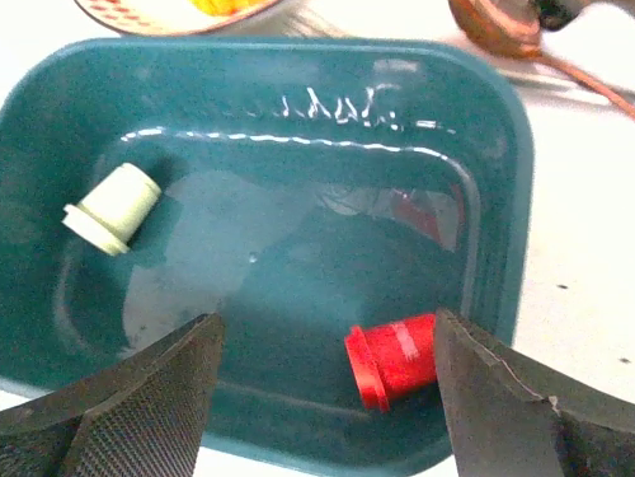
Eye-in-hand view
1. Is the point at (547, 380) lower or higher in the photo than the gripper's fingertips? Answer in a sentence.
The point at (547, 380) is lower in the photo.
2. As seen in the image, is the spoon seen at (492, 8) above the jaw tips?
Yes.
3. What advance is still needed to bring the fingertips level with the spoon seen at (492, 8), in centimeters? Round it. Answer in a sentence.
The fingertips would come level with the spoon seen at (492, 8) after a forward move of 17 cm.
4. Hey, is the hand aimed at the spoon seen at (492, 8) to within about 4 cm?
no
